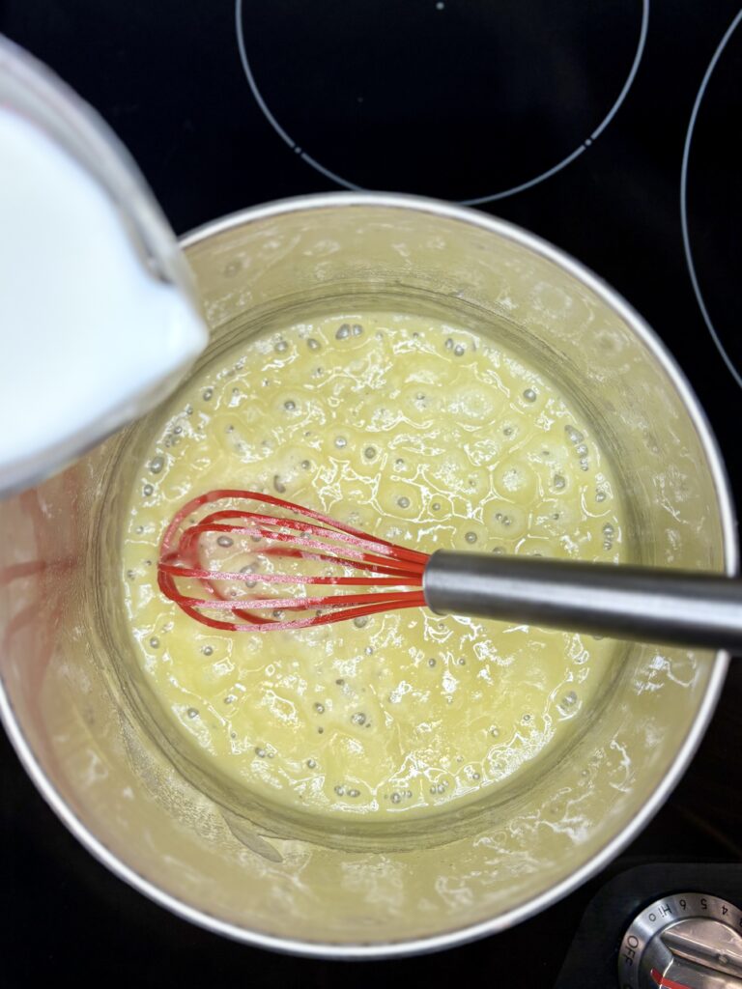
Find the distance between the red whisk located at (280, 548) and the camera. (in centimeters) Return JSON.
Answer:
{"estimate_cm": 47.8}
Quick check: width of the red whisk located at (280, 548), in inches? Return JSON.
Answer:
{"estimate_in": 1.7}
